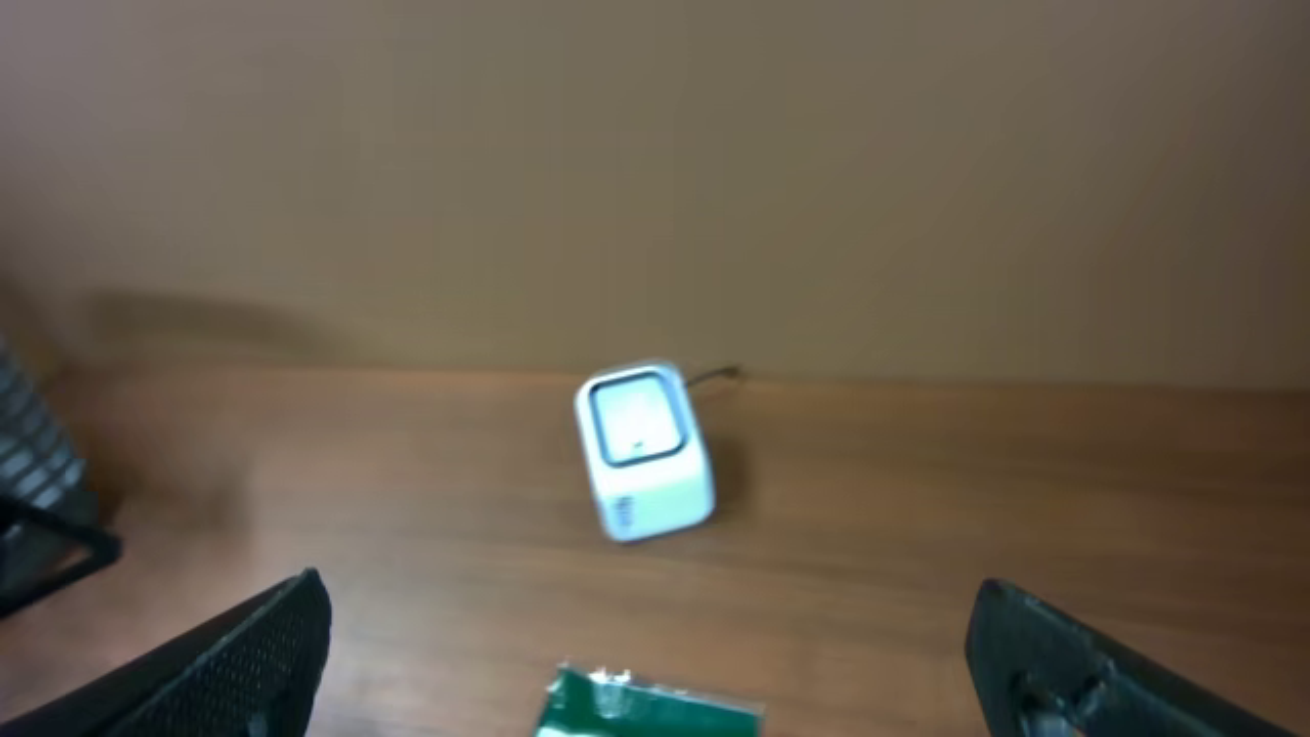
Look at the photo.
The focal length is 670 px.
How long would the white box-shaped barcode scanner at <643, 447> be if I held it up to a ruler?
143 mm
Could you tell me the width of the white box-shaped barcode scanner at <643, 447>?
91 mm
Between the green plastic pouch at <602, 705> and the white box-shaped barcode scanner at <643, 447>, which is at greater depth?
the white box-shaped barcode scanner
